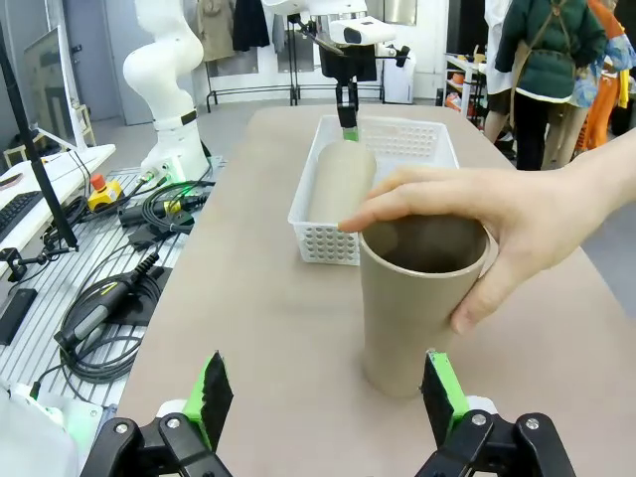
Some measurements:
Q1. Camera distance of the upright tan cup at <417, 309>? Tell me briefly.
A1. Along the camera's viewing axis, the upright tan cup at <417, 309> is 21.2 centimeters out.

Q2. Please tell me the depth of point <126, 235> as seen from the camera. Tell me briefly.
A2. The depth of point <126, 235> is 76.1 centimeters.

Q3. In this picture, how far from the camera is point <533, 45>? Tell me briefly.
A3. The camera is separated from point <533, 45> by 138.6 centimeters.

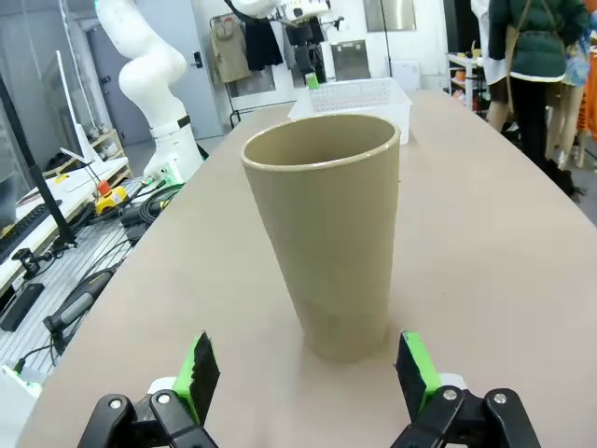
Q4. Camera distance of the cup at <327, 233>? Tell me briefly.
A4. Along the camera's viewing axis, the cup at <327, 233> is 16.3 centimeters out.

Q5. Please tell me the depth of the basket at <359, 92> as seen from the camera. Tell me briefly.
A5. The depth of the basket at <359, 92> is 75.1 centimeters.

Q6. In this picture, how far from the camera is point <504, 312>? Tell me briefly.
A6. The camera is separated from point <504, 312> by 23.9 centimeters.

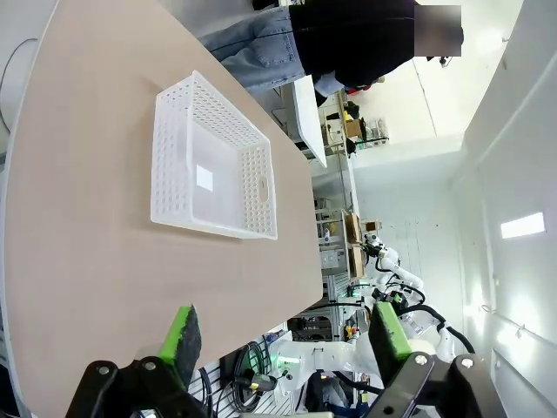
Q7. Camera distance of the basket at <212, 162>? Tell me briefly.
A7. Along the camera's viewing axis, the basket at <212, 162> is 55.3 centimeters out.

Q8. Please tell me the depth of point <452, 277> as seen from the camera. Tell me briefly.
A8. The depth of point <452, 277> is 428.9 centimeters.

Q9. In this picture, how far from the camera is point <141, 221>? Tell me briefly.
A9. The camera is separated from point <141, 221> by 36.6 centimeters.

